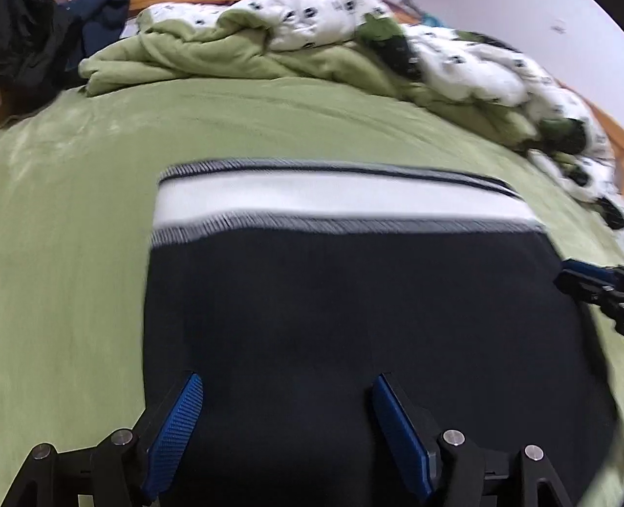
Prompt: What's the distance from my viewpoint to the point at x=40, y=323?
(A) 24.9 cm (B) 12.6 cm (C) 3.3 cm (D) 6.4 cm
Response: (B)

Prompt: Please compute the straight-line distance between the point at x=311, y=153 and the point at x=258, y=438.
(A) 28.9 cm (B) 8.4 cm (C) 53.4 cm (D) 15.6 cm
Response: (A)

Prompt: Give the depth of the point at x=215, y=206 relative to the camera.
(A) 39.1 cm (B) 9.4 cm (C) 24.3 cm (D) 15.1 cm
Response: (D)

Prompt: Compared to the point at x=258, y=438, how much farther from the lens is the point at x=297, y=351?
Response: 2.4 cm

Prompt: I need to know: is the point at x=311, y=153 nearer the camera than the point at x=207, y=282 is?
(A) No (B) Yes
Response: (A)

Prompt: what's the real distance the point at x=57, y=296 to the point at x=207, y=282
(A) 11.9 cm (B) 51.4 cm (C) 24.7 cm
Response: (A)

